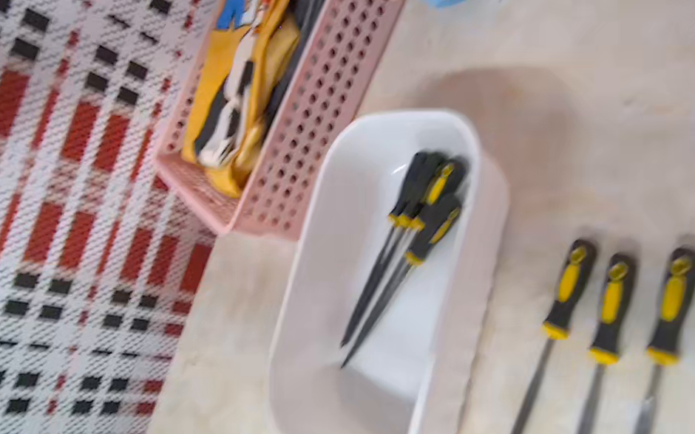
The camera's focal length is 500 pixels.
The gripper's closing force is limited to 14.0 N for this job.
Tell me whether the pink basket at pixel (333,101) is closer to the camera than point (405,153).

No.

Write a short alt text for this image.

Black and yellow handled tools in and beside a white bin, near a pink basket.

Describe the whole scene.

A white plastic bin on a pale surface holds a few tools with black and yellow handles, and three similar tools lie to its right. A pink basket with holes in its sides sits at the upper left, holding yellow, black and white items. Along the left is a woven material patterned in red, black and white.

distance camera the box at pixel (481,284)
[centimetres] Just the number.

33.8

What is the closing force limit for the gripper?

The closing force limit is 14.0 N.

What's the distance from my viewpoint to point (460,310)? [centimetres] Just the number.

31.9

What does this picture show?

It shows black and yellow handled tools in a white bin and on a pale surface, next to a pink basket holding yellow, black and white items.

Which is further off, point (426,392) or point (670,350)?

point (426,392)

